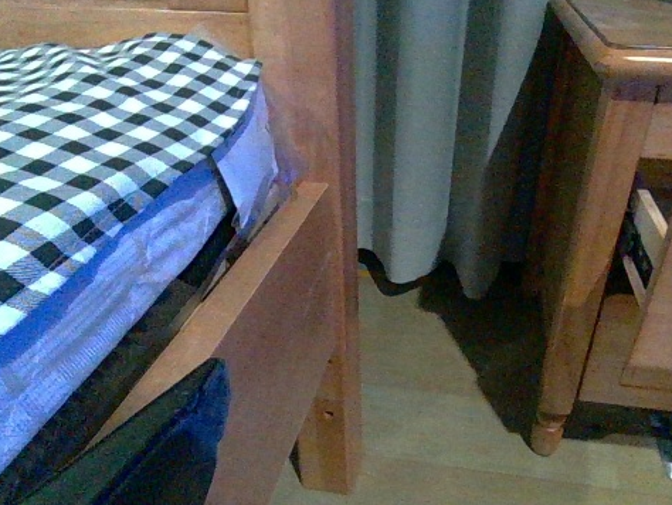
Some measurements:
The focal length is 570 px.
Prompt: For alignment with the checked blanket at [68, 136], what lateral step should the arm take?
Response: 15.8 cm to the left

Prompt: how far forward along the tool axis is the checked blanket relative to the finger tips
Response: 17.0 cm

